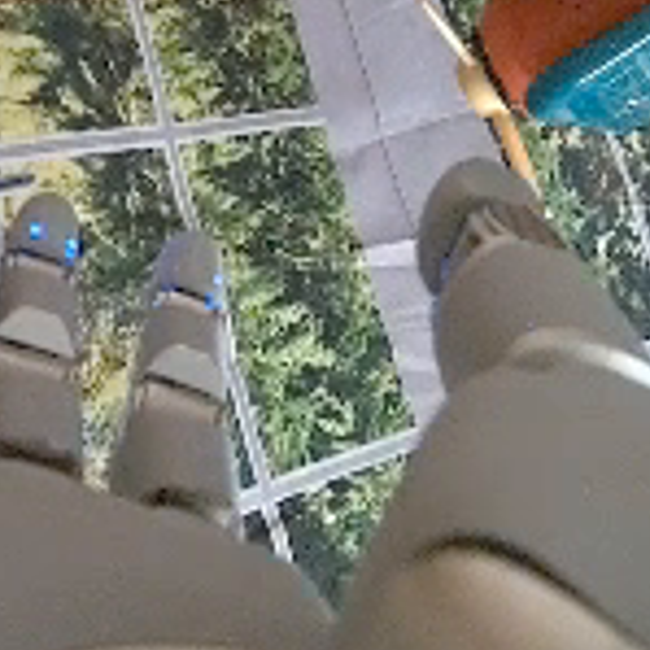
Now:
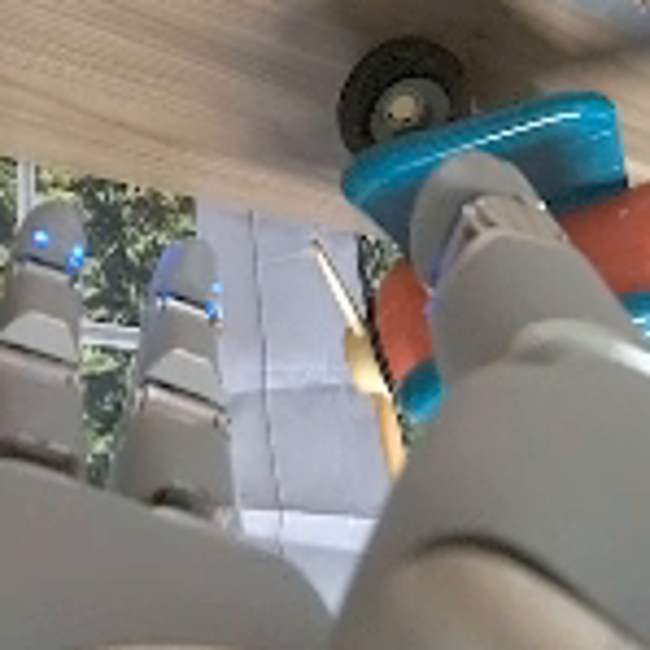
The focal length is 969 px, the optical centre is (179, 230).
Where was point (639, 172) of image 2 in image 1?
out of view
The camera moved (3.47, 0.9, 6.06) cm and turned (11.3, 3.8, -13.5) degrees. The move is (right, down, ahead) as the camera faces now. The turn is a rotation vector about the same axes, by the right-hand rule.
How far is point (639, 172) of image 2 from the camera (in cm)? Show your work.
In image 1: out of view, so can't triangulate
Depth ≈ 59.0 cm
